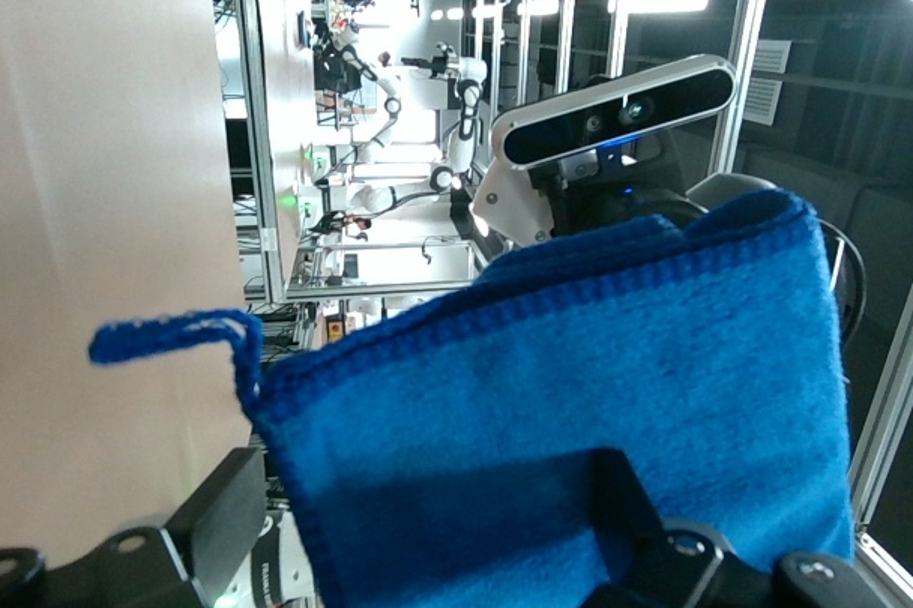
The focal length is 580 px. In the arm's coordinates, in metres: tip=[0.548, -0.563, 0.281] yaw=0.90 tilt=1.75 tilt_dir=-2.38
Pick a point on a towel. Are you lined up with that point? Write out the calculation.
Towel: at (433, 439)
Spot straight below the gripper: left of the image
Gap right in the image ≈ 0.026 m
Gap up in the image ≈ -0.029 m
Image right, in the arm's axes = (cos(yaw), sin(yaw)) = (cos(0.90), sin(0.90)) = (0.622, 0.783)
Image up, in the arm's axes = (-sin(yaw), cos(yaw)) = (-0.783, 0.622)
Move = gap right * image right + gap up * image up = 0.026 * (0.622, 0.783) + (-0.029) * (-0.783, 0.622) = (0.039, 0.002) m
New position = tip + move = (0.548, -0.563) + (0.039, 0.002) = (0.587, -0.561) m
Length of the move = sqrt(0.039^2 + 0.002^2) = 0.039 m
Lined up (within 0.02 m)? 0.039 >= 0.02, so no
